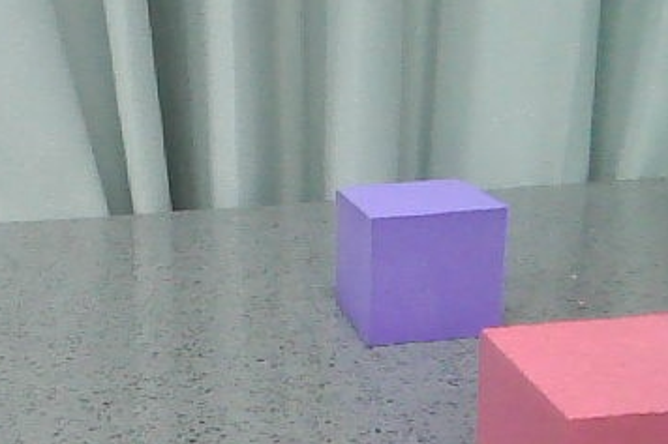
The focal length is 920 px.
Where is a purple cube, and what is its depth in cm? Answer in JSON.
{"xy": [417, 242], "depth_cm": 39.5}
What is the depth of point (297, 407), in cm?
35.9
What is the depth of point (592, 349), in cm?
25.4
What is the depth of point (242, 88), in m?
0.64
